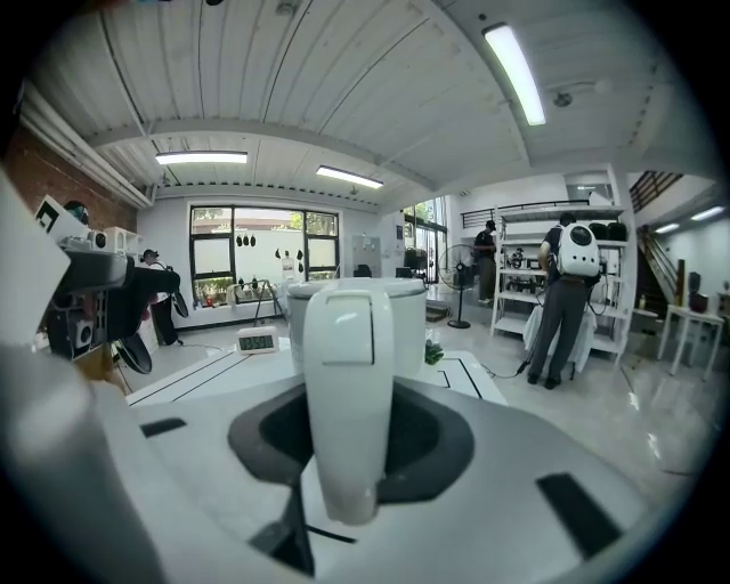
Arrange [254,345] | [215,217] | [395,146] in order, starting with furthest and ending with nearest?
[215,217], [395,146], [254,345]

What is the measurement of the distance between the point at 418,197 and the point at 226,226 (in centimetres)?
430.8

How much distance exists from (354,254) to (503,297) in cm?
308.7

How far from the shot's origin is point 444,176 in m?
2.831

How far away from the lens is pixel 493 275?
2.975 m

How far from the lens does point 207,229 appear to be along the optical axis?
2.895 metres

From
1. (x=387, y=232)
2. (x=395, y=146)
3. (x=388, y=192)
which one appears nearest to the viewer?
(x=395, y=146)

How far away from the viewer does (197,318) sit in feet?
9.112

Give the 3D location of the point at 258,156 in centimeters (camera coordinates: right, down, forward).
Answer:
(-151.1, -209.3, 204.8)

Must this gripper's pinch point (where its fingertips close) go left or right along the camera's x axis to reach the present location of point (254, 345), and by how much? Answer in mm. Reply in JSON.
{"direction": "left", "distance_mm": 307}

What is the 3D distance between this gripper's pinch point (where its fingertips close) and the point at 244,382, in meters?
0.387

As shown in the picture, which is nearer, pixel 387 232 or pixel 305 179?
pixel 305 179

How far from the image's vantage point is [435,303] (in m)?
3.583

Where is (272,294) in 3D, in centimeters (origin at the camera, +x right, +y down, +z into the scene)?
(-175.8, 6.2, 340.1)

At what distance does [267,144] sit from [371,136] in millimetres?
1449

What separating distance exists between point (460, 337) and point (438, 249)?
4.139m

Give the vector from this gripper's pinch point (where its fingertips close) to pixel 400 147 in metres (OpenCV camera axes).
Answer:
(0.676, -2.209, 1.985)

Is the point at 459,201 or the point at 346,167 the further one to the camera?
the point at 459,201

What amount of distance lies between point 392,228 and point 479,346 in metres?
4.144

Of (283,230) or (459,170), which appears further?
(283,230)

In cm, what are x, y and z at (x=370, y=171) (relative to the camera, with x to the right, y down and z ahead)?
(26.2, -225.3, 284.1)

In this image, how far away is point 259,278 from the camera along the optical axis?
3670mm

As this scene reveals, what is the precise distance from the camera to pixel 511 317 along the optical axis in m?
2.434

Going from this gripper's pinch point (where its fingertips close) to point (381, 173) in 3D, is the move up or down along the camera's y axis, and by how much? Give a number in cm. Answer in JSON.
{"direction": "up", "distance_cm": 232.8}

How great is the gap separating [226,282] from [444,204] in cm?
701.3

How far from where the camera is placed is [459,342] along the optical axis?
215.6cm

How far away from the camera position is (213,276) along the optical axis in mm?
3134
